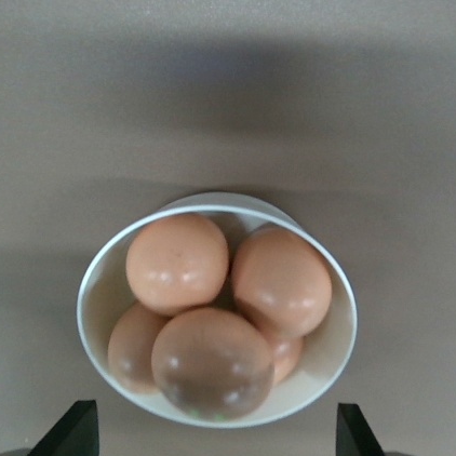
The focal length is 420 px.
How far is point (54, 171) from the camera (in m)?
0.192
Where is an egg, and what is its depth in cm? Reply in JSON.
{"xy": [177, 256], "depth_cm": 16.0}
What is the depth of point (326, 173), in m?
0.192
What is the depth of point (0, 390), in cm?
26.3
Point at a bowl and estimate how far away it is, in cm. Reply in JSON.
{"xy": [106, 296], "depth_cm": 19.2}
